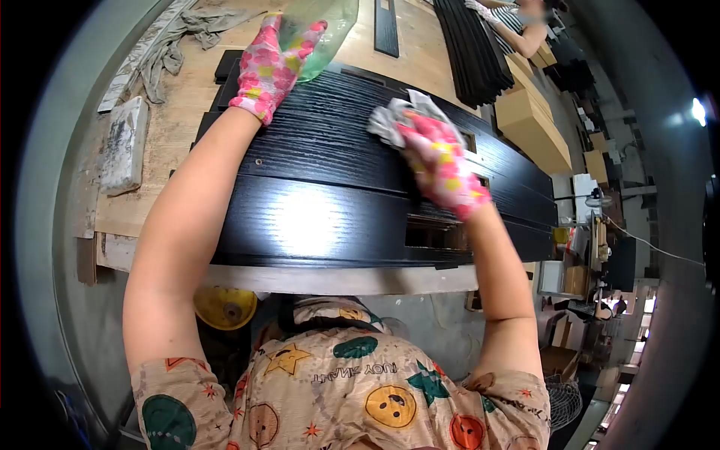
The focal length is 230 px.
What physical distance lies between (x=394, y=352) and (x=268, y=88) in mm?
305

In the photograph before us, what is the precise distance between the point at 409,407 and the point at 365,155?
29.3 centimetres

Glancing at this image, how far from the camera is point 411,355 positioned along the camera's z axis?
227 mm

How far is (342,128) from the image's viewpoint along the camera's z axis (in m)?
0.28

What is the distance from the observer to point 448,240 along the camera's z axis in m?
0.42

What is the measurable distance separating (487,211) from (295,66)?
274mm

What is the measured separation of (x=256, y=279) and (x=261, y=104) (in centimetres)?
36.3

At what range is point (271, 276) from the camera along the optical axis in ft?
1.48

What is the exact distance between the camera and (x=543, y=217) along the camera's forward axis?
113.7 centimetres

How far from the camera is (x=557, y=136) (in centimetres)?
169.9

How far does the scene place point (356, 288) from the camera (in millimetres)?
518

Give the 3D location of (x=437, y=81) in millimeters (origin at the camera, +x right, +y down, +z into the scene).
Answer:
(248, -549, 667)

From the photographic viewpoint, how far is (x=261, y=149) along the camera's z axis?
232 millimetres

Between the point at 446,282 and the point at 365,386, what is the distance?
52.5 cm

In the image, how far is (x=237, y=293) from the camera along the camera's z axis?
778 mm

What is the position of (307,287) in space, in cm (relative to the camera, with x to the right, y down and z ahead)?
(-13.0, 11.3, 47.7)

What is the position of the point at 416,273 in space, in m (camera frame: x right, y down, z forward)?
(0.131, 0.104, 0.611)
